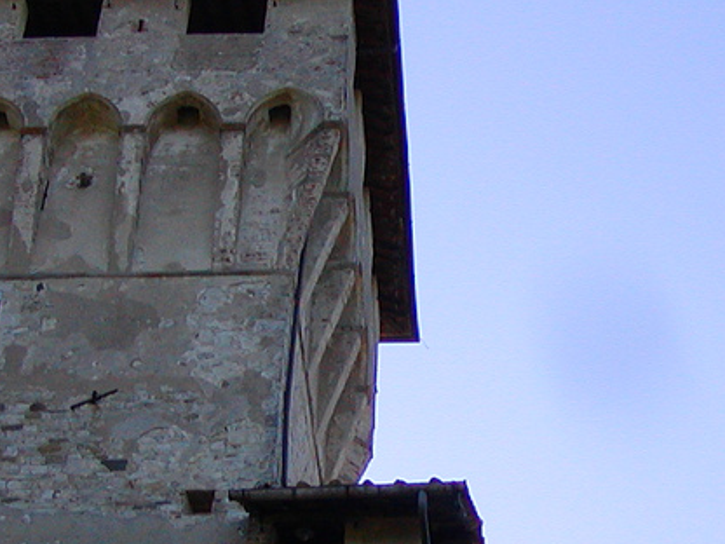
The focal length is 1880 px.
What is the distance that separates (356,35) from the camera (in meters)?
25.3

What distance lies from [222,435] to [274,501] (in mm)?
1633

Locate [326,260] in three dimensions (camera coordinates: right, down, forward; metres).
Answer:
(-0.44, -0.14, 23.33)

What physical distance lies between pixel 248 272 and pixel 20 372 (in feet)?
9.21

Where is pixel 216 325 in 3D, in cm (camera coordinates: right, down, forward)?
(-164, 60, 2126)

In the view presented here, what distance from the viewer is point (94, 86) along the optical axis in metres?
23.6

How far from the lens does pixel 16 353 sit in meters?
21.3

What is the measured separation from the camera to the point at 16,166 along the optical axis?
23051mm

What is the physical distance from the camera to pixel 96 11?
2531 cm

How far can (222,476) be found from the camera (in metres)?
19.8

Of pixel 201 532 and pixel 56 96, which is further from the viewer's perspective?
pixel 56 96

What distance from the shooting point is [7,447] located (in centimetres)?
2038

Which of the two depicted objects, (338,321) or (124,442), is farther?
(338,321)

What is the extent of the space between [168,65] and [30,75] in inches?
67.4

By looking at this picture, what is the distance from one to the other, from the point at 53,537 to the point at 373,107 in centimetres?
899

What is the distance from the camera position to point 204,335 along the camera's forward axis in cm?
2116

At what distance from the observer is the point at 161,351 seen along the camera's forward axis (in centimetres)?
2105

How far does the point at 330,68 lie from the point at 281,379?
15.6 feet

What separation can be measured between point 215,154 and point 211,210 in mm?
883

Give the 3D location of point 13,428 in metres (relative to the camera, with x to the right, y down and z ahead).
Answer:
(-3.79, 1.70, 20.57)
